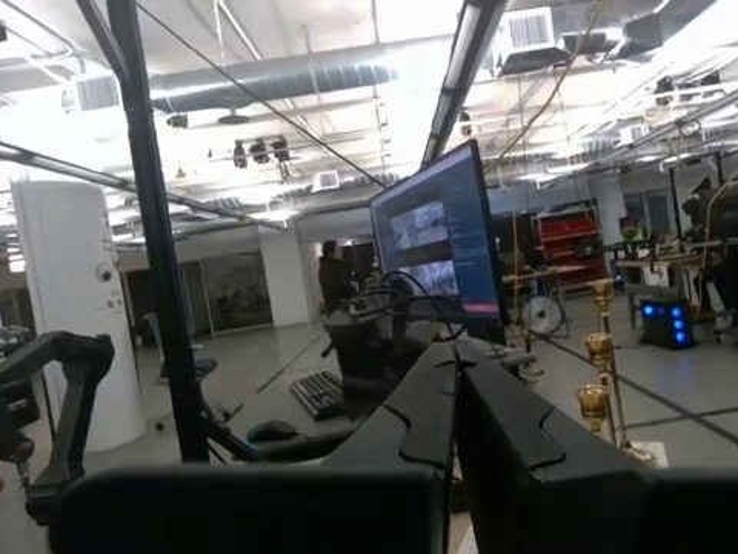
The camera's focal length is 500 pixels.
Find the distance between the spot at column 22, row 51 and the spot at column 182, row 76. Measure in feet. roughly 3.6 ft
Report the depth value at the spot at column 85, row 68. Measure in feet. roughly 12.8 ft
Any idea how far the spot at column 649, row 297 is from the spot at column 85, row 68? Measure in feet. roughly 18.1 ft
I'd like to know which is nearer the camera: the spot at column 22, row 51 or the spot at column 663, row 276. the spot at column 22, row 51
Determine whether the spot at column 383, row 362 is positioned farther from the camera than the spot at column 42, row 73. Answer yes or no. no
